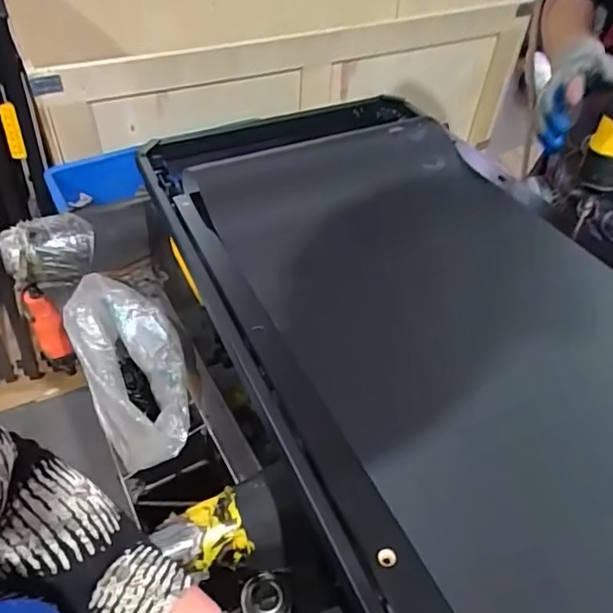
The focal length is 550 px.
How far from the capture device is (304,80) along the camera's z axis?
1523mm

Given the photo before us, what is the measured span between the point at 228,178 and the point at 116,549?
0.54 metres

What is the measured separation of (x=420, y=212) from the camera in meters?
0.72

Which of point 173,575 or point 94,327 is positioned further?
point 94,327

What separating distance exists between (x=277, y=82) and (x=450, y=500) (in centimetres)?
130.2

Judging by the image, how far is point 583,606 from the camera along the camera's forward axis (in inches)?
22.85

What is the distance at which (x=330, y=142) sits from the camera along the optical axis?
0.86m

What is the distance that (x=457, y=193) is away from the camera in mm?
723

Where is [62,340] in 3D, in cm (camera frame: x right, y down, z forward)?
(-41.4, 5.7, 91.5)

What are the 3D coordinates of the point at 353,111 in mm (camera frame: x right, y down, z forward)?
(86, -360, 1039)

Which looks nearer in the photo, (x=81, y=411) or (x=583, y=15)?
(x=583, y=15)

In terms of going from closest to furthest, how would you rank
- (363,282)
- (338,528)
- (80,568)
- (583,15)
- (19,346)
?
(80,568), (338,528), (363,282), (583,15), (19,346)

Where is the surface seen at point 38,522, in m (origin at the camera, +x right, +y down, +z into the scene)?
(-0.167, 0.134, 0.333)

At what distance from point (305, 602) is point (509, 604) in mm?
226

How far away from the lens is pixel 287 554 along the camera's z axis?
0.53 metres

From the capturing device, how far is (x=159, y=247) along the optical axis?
2.832 feet

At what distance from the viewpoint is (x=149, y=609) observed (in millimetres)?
335

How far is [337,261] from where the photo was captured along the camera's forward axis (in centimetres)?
69.9

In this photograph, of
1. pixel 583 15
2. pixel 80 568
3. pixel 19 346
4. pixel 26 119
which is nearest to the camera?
pixel 80 568

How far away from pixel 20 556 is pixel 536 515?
51.9 centimetres

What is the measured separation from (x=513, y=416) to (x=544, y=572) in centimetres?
17.0

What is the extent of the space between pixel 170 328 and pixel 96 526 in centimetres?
46.3

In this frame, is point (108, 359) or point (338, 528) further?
point (108, 359)
